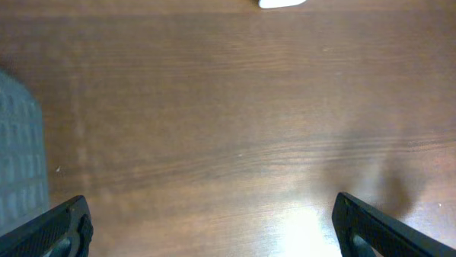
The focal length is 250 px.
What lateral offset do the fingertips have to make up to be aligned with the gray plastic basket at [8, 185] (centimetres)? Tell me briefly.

It's 20.8 centimetres left.

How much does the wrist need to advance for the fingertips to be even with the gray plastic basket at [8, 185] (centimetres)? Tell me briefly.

The gray plastic basket at [8, 185]: 12.3 centimetres.

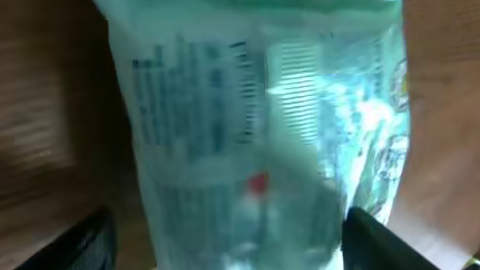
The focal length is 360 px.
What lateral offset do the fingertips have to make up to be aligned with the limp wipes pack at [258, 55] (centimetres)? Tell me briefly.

It's 0.7 centimetres right.

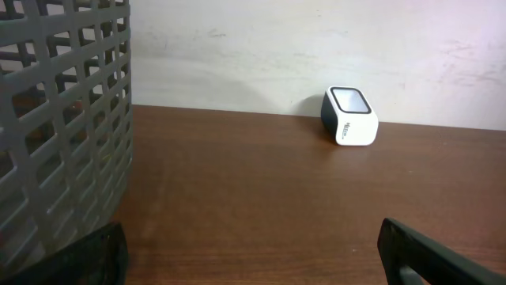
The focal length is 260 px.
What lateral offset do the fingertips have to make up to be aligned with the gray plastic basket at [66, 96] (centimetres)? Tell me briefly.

It's 12.5 centimetres left.

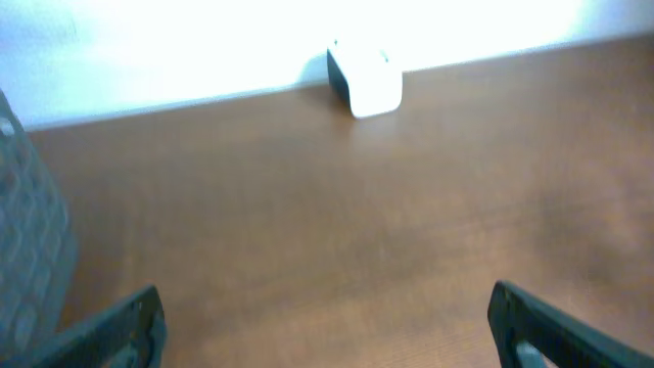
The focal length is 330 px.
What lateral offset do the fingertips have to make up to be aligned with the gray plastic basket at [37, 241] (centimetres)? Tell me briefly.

It's 23.3 centimetres left.

